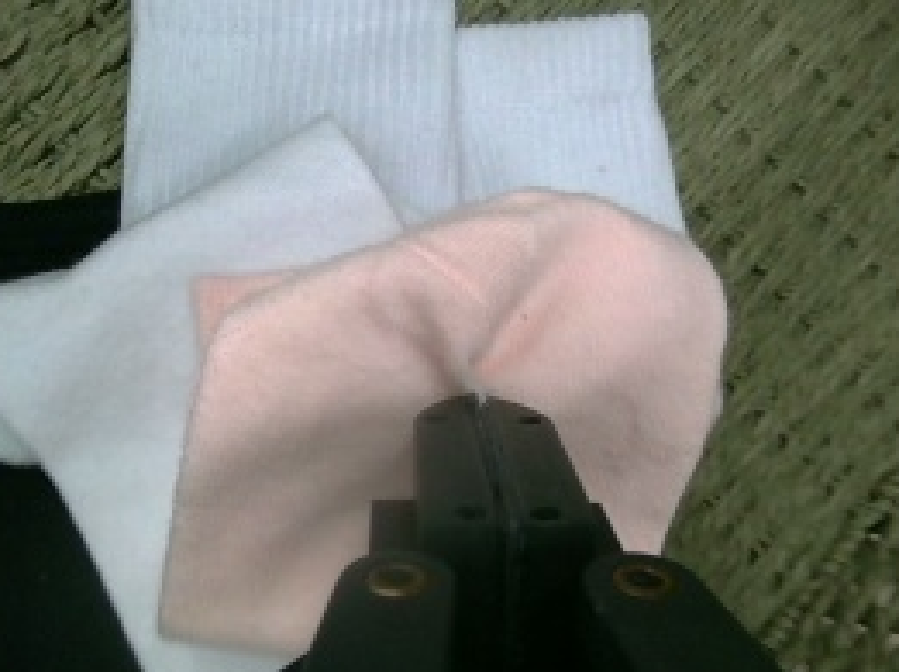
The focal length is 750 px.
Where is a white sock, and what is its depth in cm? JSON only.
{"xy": [253, 67], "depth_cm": 15.9}
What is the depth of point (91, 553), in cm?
13.4
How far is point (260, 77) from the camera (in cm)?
15.9
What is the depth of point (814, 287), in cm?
18.5
